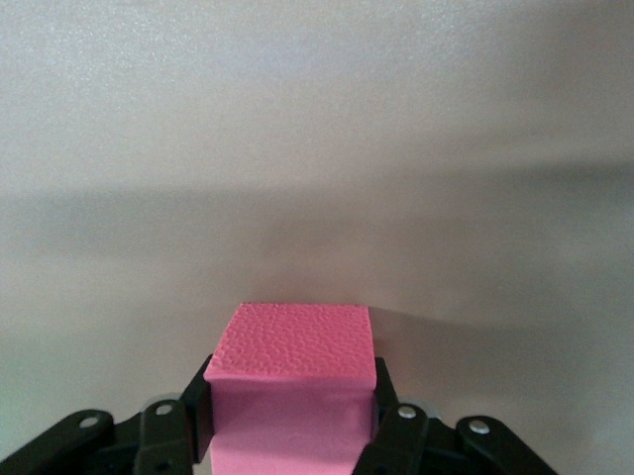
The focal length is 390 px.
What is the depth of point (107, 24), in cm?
14.5
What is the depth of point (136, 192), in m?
0.166
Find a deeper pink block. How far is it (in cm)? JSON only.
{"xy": [291, 373], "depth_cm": 12.9}
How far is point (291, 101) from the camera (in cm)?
15.0
